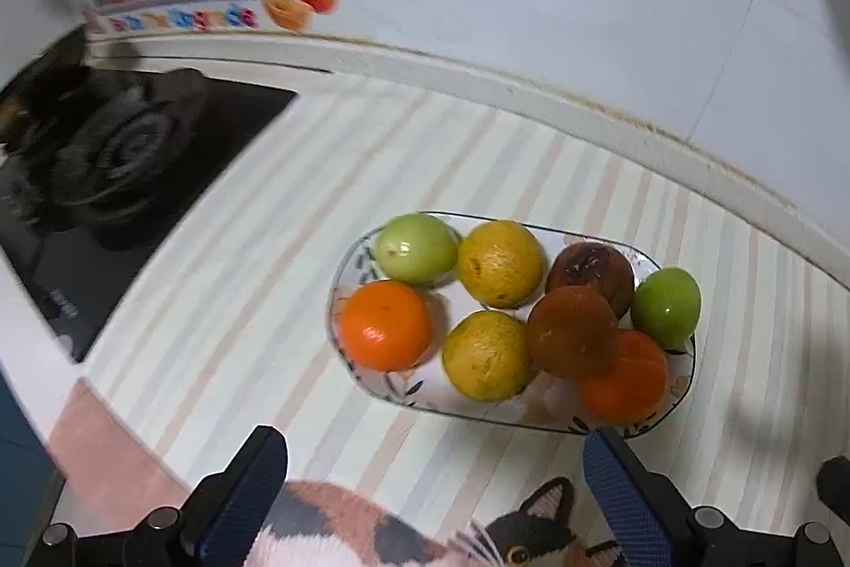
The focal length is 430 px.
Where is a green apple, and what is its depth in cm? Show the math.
Location: (416, 246)
Edges: (375, 240), (456, 256)
Size in the image = sqrt((456 - 375)**2 + (256 - 240)**2) = 83 px
Physical size ~ 5.8 cm
Distance from the camera = focal length * physical size / size in the image = 430 * 5.8 / 83 = 30.0 cm
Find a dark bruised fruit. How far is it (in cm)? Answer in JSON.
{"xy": [593, 265], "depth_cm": 26.6}
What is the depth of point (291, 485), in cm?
27.7
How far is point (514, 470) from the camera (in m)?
0.279
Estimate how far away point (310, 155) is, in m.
0.413
